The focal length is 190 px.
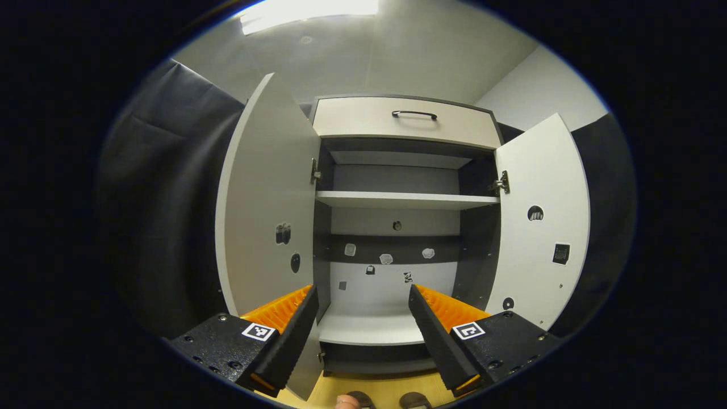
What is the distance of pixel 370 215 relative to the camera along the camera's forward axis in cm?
67.0

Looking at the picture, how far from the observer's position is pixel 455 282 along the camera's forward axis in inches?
23.75

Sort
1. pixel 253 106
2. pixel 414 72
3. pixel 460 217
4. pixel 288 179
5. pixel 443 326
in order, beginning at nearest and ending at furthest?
pixel 443 326
pixel 253 106
pixel 288 179
pixel 460 217
pixel 414 72

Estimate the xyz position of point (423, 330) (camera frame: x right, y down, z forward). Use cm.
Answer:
(4.1, 9.6, 9.2)

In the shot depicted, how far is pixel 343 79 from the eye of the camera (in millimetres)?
1325

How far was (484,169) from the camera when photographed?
48.3 cm

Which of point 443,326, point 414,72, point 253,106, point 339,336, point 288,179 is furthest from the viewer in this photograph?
point 414,72

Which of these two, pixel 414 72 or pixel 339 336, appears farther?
pixel 414 72

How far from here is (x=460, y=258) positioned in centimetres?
60.0

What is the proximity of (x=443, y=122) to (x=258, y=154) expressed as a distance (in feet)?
1.518

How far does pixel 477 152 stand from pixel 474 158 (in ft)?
0.215

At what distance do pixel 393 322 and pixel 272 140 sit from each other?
2.181 feet

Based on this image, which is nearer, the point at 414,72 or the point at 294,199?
the point at 294,199

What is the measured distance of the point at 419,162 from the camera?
641 mm

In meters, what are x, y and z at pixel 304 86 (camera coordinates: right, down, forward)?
(-0.593, -1.364, 1.358)

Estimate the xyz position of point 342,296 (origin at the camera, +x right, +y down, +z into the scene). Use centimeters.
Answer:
(-8.6, 40.6, 64.4)

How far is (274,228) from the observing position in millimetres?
243

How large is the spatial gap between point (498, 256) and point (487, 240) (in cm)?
8.0

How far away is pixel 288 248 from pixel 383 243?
42.5 cm

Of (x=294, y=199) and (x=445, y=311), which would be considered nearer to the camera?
(x=445, y=311)

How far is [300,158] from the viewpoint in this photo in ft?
1.089

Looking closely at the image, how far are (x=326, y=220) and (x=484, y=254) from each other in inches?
21.15

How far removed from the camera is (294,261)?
0.310 m
